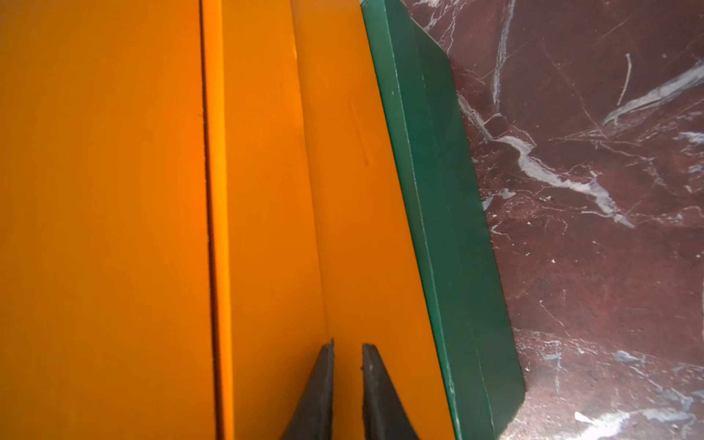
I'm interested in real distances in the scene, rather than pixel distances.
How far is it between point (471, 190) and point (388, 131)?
10.7cm

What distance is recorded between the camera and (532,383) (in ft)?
0.69

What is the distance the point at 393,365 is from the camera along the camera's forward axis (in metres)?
0.12

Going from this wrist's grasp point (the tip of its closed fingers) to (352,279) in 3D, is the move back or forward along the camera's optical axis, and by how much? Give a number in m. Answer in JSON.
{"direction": "forward", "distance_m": 0.023}

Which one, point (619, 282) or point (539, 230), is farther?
point (539, 230)

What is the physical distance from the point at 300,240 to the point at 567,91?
9.81 inches

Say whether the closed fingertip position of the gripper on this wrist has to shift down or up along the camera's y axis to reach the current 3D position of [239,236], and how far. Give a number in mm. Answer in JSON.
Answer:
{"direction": "up", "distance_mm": 45}

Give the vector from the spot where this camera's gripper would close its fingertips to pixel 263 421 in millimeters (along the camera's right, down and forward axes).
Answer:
(-26, 9, -18)

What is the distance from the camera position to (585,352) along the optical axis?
18.7 centimetres

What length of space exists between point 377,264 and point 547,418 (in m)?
0.21

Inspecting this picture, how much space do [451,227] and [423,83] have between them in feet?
0.39

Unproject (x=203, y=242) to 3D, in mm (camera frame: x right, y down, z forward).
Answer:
(-47, 8, 81)

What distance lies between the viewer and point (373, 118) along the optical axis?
0.561 ft

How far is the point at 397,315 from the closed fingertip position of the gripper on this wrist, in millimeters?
47

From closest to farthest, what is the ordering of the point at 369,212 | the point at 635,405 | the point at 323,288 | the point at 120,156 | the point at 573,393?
1. the point at 120,156
2. the point at 323,288
3. the point at 369,212
4. the point at 635,405
5. the point at 573,393

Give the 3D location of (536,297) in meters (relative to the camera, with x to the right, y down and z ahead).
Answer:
(0.163, 0.065, 0.211)

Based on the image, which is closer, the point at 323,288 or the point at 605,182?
the point at 323,288

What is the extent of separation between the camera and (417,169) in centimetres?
17.2

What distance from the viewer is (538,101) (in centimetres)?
21.7

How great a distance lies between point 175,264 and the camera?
74mm

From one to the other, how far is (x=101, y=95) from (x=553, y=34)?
30.7 cm

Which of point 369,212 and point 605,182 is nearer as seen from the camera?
point 369,212

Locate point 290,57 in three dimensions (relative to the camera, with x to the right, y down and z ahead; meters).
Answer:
(-0.026, -0.069, 0.115)

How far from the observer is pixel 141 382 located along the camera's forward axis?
0.06 meters

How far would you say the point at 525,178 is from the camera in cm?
22.1

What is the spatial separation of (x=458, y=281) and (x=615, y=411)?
0.14 meters

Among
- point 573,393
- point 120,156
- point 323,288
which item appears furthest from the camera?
point 573,393
